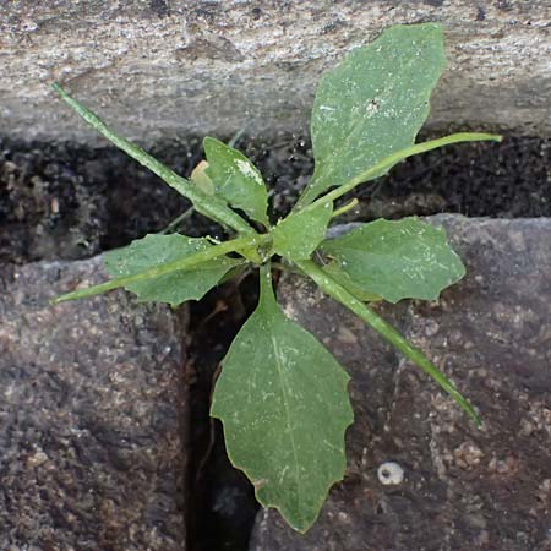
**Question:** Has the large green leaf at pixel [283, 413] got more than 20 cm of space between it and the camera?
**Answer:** Yes.

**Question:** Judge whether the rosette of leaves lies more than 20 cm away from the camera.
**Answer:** Yes.

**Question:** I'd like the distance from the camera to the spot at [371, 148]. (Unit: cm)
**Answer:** Depth: 31.1 cm.

